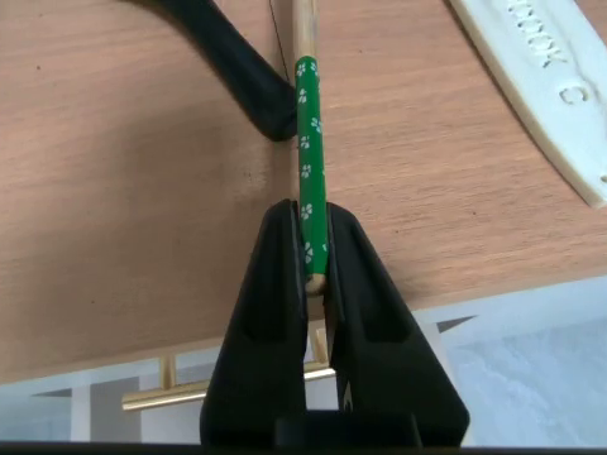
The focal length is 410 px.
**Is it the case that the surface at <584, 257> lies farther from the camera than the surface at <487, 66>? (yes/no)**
No.

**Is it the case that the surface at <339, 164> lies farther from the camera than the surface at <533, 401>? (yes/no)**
No.

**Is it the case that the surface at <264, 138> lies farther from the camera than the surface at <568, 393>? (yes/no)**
No.

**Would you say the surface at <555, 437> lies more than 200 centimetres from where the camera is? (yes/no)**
No.

